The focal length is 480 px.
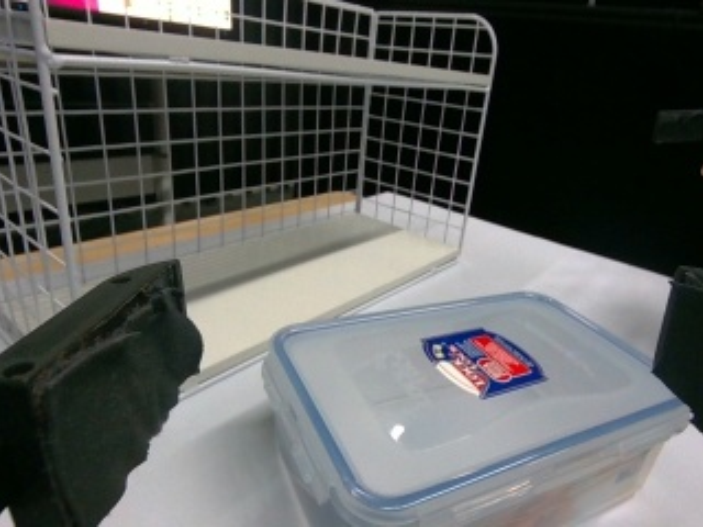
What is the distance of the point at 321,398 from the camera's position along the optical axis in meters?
0.21

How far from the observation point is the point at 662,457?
0.27 m

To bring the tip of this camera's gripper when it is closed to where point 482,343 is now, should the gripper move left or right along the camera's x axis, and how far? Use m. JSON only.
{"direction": "right", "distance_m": 0.055}

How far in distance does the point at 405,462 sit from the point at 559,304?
0.18m

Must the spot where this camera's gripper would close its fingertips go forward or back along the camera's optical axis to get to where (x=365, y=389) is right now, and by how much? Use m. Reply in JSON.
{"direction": "forward", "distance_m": 0.101}

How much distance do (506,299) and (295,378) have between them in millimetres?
151

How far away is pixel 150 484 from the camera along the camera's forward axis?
234mm

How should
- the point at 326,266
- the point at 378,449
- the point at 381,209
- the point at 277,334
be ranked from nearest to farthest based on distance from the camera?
the point at 378,449 → the point at 277,334 → the point at 326,266 → the point at 381,209

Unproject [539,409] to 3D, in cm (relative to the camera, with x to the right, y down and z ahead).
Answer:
(8.4, 6.5, 20.8)

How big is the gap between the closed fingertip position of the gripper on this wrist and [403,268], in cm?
36.3

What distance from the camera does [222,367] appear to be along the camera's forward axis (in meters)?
0.31

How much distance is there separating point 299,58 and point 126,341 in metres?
0.25

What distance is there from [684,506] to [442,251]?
32.7 cm

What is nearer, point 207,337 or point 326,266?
point 207,337

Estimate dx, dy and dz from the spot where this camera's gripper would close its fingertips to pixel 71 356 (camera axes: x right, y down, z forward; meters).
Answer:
(-0.052, 0.004, -0.050)

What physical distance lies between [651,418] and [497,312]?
0.10 meters

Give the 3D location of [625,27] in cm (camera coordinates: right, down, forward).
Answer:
(59.9, -51.8, 100.5)

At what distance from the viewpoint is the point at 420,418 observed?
19.9 cm

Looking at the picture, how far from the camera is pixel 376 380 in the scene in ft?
0.73

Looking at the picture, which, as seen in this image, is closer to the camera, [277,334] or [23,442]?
[23,442]

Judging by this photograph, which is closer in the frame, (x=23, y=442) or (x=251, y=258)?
(x=23, y=442)

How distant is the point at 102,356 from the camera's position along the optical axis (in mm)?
67

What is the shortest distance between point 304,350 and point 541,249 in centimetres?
44.8

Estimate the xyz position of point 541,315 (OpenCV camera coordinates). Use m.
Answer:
(0.117, 0.032, 0.288)

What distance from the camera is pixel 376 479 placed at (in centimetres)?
16.8

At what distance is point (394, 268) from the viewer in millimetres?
472

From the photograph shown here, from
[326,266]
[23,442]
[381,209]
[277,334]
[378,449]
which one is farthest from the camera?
[381,209]
